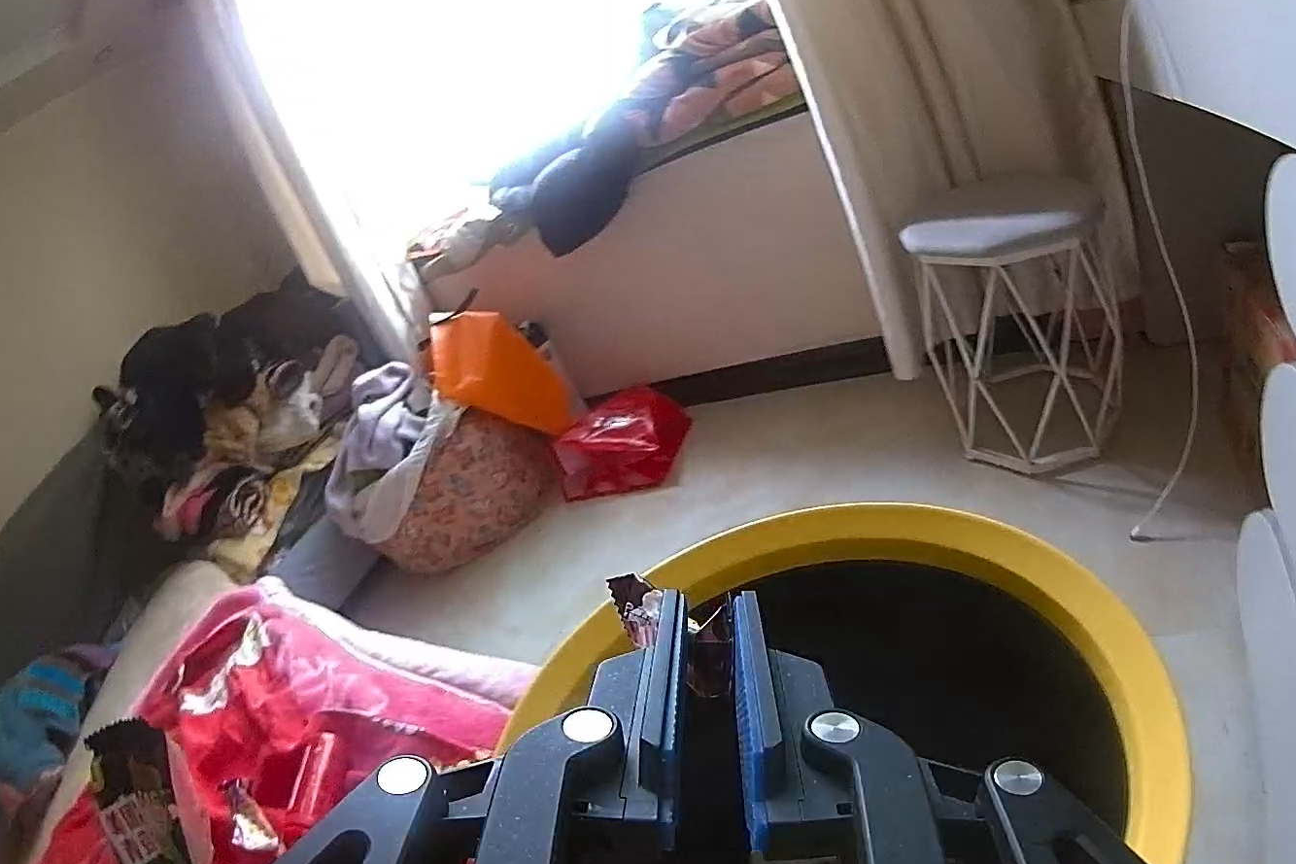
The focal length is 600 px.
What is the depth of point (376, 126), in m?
1.626
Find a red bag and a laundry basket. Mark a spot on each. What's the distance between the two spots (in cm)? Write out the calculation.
Red bag: at (622, 443), depth ≈ 145.1 cm
Laundry basket: at (461, 497), depth ≈ 141.8 cm
Difference across the image ≈ 43.3 cm
Depth difference = 145.1 - 141.8 = 3.3 cm
Distance = √(difference across the image² + depth difference²) = √(43.3² + 3.3²) = 43.4 cm
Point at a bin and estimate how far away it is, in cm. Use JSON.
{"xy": [1135, 639], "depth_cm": 16.9}
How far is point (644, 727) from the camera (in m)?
0.083
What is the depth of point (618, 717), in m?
0.087
